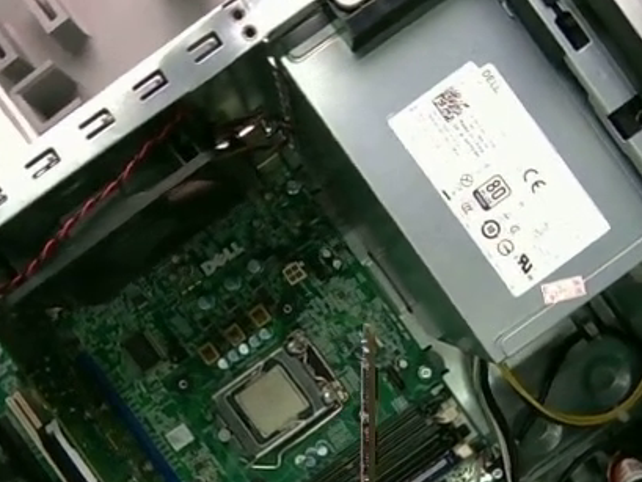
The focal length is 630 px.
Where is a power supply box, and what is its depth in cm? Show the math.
Location: (363, 121)
Opposite edges: (390, 29), (584, 300)
Apparent size = √((584 − 390)² + (300 − 29)²) = 333 px
Physical size ≈ 11.8 cm
Depth = focal length × physical size ÷ apparent size = 630 × 11.8 ÷ 333 = 22.3 cm
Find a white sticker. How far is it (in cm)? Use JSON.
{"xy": [504, 190], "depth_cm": 22.0}
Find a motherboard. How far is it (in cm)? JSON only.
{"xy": [192, 371], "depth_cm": 36.2}
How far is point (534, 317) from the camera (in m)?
0.220
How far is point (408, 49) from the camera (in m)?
0.220
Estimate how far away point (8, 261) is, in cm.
22.1
